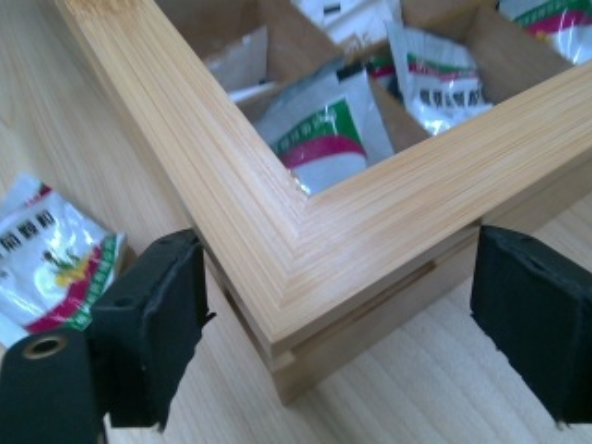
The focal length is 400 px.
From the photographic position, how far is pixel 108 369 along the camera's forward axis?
6.3 centimetres

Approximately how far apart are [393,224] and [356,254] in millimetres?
11

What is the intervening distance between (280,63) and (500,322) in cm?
15.3

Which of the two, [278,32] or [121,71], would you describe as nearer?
[121,71]

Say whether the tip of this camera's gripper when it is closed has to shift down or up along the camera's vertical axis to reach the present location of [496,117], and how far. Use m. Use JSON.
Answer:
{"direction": "up", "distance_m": 0.033}

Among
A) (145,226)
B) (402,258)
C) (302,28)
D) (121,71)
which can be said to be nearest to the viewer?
(402,258)

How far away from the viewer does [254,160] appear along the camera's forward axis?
89 mm

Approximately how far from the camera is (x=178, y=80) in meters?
0.099

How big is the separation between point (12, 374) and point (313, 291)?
1.87 inches

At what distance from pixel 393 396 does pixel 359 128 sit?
0.106 meters

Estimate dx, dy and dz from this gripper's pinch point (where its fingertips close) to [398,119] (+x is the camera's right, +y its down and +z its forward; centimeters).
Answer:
(2.4, -4.1, 2.4)

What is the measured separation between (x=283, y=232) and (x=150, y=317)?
30mm

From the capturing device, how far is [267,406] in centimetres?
16.0

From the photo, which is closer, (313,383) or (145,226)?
(313,383)

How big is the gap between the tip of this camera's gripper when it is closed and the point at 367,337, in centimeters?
5.3

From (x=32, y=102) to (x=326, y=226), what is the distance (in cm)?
24.2

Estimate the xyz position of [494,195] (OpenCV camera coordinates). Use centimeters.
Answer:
(4.4, -0.6, 8.8)

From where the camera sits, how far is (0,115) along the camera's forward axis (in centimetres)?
23.9

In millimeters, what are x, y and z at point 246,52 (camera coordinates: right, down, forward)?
(-23, -79, 187)

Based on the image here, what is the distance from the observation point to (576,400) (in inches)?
2.59

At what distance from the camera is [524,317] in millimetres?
76

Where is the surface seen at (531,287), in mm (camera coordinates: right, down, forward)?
(44, 12, 74)

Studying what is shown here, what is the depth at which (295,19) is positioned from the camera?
6.50 inches

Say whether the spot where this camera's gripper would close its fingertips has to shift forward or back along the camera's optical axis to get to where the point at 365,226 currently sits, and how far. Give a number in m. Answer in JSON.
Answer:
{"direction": "back", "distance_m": 0.029}

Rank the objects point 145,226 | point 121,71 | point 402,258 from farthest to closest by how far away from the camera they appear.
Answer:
1. point 145,226
2. point 121,71
3. point 402,258

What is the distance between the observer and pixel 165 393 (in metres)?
0.071

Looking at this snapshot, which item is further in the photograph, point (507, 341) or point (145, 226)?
point (145, 226)
